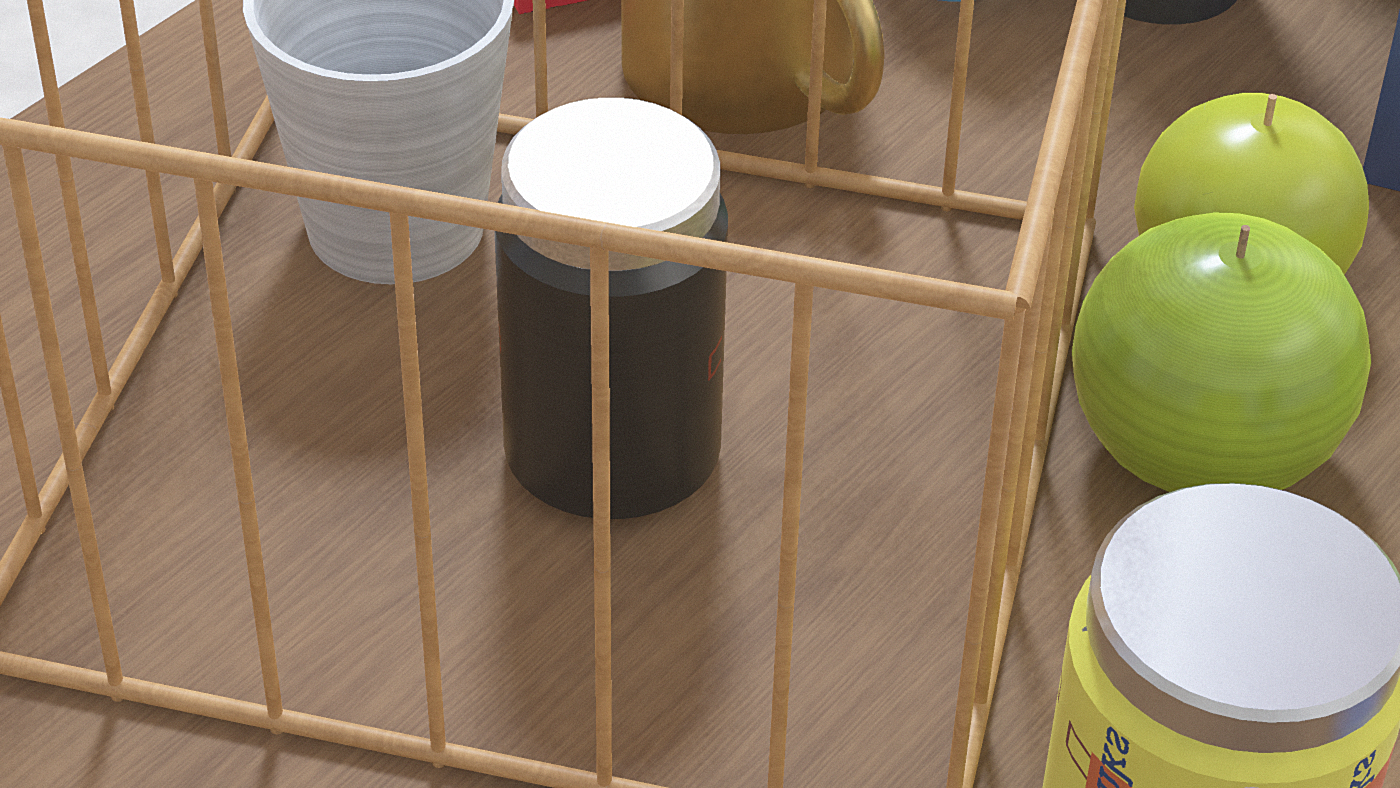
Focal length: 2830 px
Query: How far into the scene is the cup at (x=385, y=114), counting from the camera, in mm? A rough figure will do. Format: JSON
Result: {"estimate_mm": 832}
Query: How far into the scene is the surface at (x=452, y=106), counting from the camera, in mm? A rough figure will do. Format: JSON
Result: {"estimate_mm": 840}
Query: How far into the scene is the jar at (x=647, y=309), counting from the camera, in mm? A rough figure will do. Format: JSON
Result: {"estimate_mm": 758}
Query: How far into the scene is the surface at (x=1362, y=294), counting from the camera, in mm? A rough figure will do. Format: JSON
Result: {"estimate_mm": 896}
